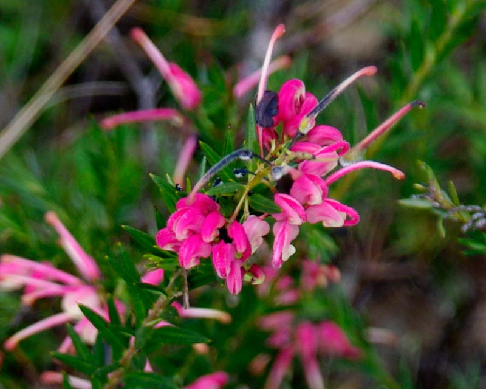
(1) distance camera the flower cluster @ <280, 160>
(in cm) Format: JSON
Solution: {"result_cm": 16.7}
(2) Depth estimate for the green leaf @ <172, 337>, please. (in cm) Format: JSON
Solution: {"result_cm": 18.1}
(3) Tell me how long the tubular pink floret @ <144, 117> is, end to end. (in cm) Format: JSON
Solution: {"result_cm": 2.1}
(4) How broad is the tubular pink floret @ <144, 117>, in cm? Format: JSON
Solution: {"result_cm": 0.3}
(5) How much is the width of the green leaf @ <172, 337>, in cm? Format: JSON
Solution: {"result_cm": 0.4}
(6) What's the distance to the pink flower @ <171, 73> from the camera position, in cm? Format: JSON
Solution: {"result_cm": 22.8}
